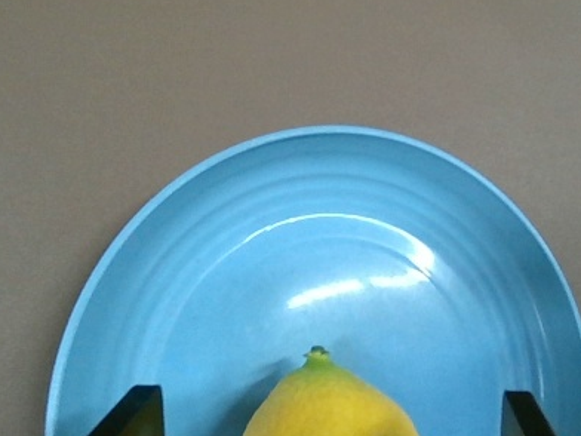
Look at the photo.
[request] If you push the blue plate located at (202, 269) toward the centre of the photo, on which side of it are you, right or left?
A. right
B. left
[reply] B. left
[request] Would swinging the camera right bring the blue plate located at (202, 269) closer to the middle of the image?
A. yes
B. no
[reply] B. no
